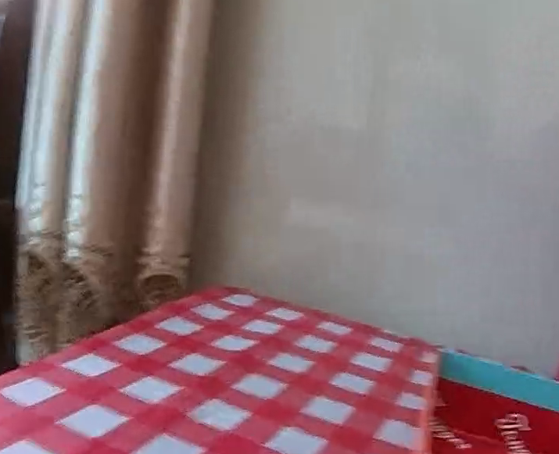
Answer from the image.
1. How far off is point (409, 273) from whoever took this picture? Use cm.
Roughly 64.2 cm.
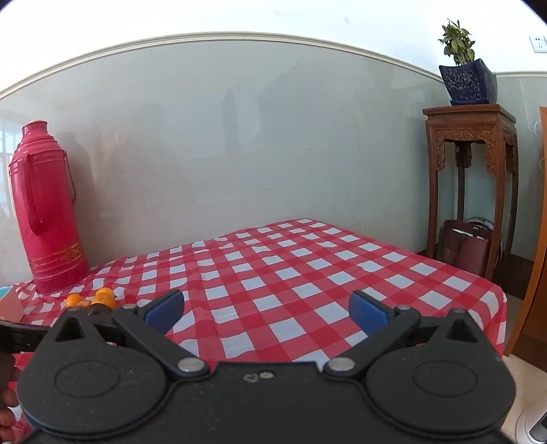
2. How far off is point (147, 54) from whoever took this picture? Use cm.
Roughly 46.6 cm.
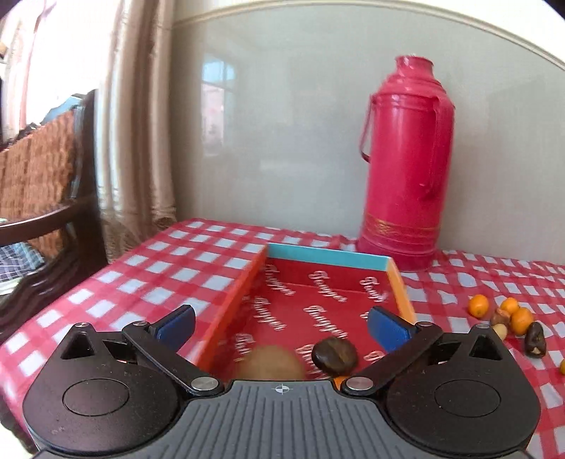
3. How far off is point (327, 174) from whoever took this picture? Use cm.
Roughly 52.3 cm.
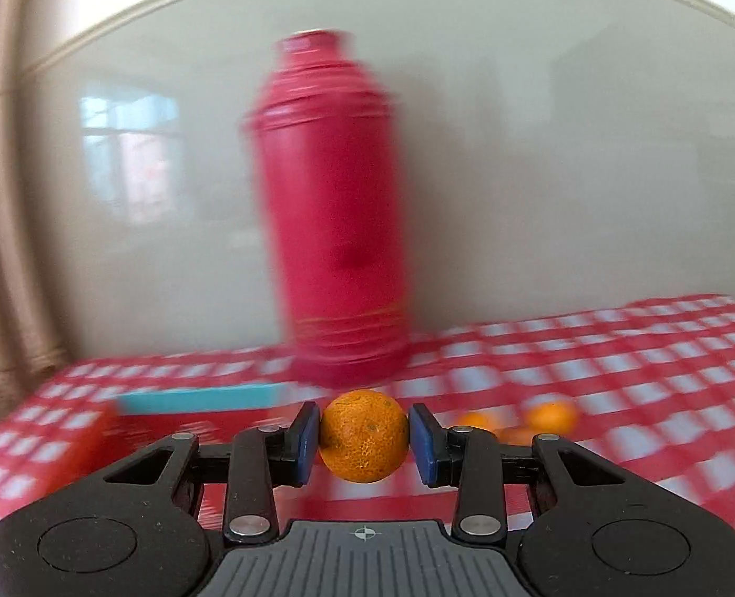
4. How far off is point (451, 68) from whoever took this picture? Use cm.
Roughly 42.1 cm.
